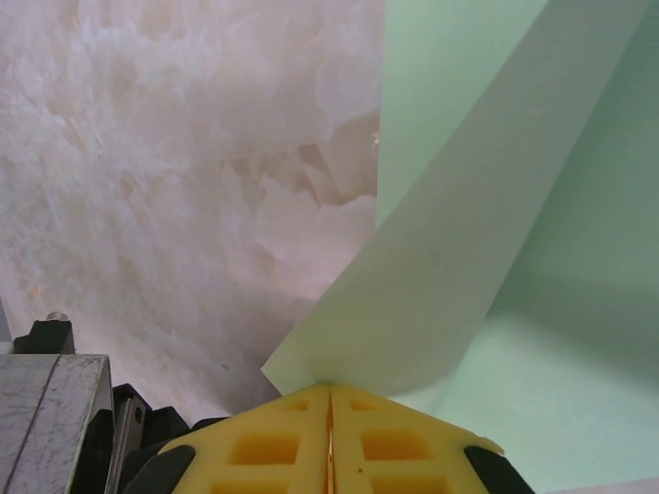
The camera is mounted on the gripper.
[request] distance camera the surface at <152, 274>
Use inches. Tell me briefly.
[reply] Approximately 8.7in.
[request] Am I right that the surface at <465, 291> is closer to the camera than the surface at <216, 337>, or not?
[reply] Yes
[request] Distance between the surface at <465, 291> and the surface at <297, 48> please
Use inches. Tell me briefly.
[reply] They're about 3.5in apart.
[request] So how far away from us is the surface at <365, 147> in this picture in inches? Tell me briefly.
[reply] The surface at <365, 147> sits about 4.7in away.
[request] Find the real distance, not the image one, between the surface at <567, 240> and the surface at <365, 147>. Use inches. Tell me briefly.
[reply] It comes to 2.4in.
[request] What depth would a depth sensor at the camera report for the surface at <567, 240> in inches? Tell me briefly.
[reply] 3.6in or so.
